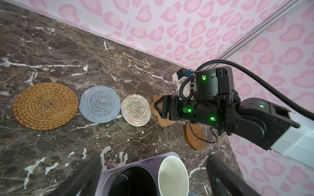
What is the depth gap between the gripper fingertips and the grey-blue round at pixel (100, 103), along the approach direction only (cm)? About 20.6 cm.
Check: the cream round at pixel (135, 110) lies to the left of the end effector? Yep.
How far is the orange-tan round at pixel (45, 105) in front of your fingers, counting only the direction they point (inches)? About 5.9 in.
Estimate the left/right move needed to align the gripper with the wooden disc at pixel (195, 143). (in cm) 17.2 cm right.
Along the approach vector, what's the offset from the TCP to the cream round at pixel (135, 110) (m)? About 0.240 m.
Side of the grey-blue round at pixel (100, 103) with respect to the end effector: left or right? Left.
